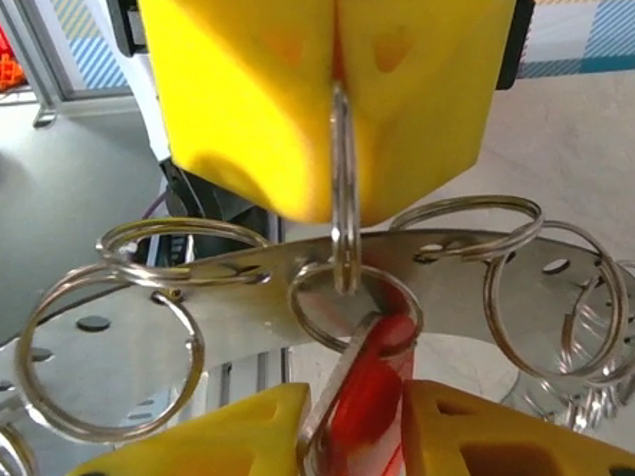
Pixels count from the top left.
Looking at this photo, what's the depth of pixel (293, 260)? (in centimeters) 8.8 centimeters
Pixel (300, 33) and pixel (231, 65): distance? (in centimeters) 0.8 centimeters
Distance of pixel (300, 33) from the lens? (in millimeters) 62 millimeters
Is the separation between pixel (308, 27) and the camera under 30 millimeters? no
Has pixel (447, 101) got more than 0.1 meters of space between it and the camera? no
